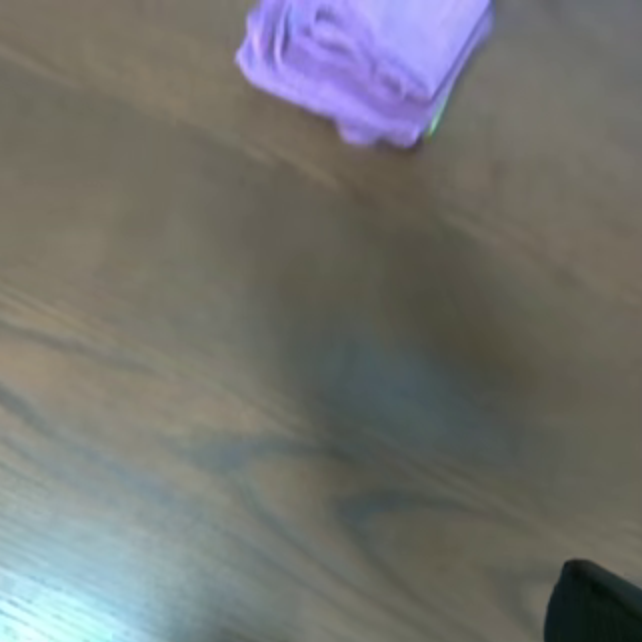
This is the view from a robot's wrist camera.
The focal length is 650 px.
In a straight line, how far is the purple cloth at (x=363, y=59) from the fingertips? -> 44 cm
